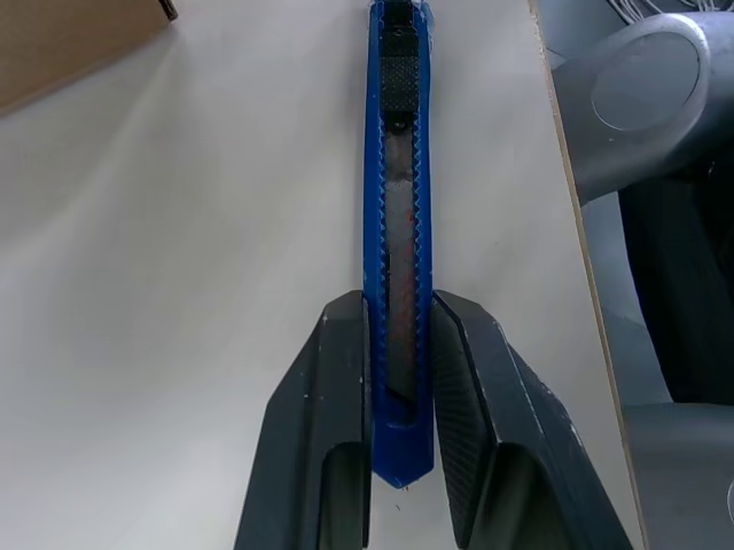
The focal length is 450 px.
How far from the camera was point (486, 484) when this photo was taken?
0.062m

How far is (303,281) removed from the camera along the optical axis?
10.8cm

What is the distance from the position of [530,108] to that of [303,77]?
5.9 centimetres

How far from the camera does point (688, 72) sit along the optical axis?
0.779 ft

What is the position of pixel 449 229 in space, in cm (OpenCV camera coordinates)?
(2.0, -1.1, 10.7)

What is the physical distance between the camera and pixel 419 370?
9.1cm

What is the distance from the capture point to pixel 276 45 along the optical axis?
4.82 inches

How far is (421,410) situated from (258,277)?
0.049 meters

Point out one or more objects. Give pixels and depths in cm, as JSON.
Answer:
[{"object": "blue cutter", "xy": [398, 219], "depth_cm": 9.9}]

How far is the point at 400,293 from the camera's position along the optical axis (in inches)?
3.74

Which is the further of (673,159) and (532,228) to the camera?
(673,159)

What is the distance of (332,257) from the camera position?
10.8 cm

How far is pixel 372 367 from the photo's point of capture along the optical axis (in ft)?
0.298

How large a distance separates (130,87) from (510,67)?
0.335 feet

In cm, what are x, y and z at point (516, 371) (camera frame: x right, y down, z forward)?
(2.3, 1.5, 6.8)

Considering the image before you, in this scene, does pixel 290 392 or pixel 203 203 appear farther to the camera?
pixel 203 203

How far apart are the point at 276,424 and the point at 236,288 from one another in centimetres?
5.2
